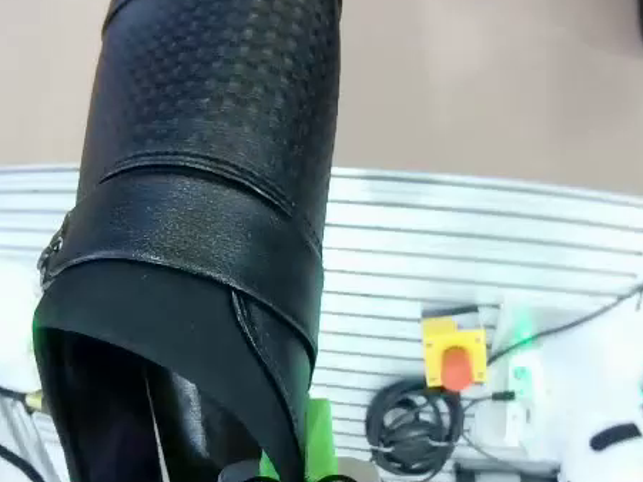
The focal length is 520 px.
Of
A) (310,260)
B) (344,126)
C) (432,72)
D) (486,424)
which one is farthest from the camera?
(486,424)

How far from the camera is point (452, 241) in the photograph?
1.946 feet

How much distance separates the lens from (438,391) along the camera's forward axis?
66.1 centimetres

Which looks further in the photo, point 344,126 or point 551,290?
point 551,290

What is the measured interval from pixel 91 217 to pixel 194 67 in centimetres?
4.7

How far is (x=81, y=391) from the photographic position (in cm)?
13.0

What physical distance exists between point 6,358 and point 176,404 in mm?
631

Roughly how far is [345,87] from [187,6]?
11.14 inches

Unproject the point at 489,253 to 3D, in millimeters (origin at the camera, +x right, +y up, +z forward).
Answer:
(199, -12, 591)

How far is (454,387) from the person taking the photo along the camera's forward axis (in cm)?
55.0

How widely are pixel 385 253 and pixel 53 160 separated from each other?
384mm

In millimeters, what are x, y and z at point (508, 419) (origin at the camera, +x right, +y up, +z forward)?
(255, -236, 640)

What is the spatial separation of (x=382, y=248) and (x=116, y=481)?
496 millimetres

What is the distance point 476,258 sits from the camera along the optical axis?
597 millimetres

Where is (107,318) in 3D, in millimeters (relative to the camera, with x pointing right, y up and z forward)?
(-43, -15, 97)

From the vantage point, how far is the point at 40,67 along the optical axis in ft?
1.397

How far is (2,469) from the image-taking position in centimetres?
86.7

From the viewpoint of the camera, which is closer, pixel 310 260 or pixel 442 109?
pixel 310 260

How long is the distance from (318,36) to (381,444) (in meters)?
0.646

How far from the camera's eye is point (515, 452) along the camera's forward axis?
2.263 ft

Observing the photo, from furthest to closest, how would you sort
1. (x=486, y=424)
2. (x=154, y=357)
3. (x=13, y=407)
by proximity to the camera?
(x=13, y=407) → (x=486, y=424) → (x=154, y=357)

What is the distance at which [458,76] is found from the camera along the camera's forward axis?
38.9 cm

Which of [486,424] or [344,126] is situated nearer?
[344,126]
